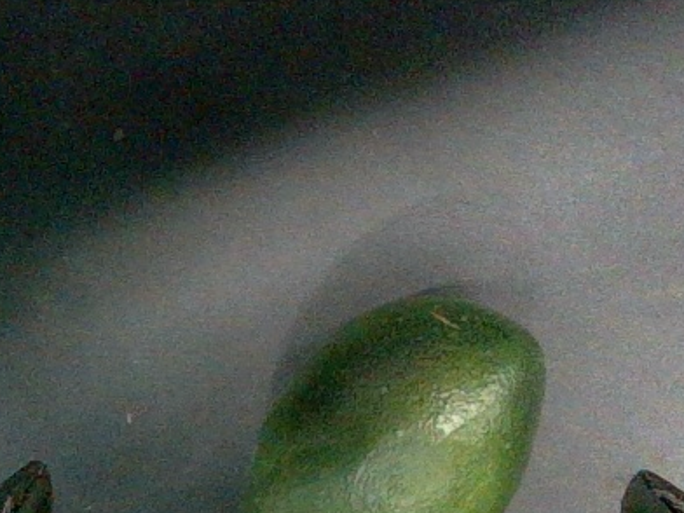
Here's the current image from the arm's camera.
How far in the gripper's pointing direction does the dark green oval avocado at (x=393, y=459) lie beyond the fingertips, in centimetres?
Estimated 2.7 cm.
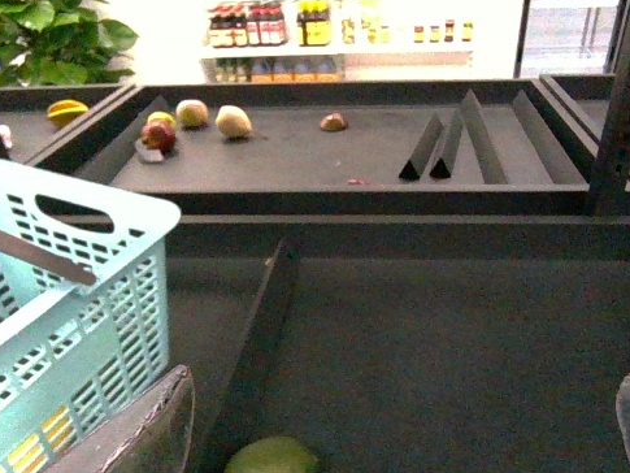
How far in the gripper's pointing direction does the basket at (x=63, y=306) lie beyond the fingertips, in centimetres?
Estimated 23.3 cm.
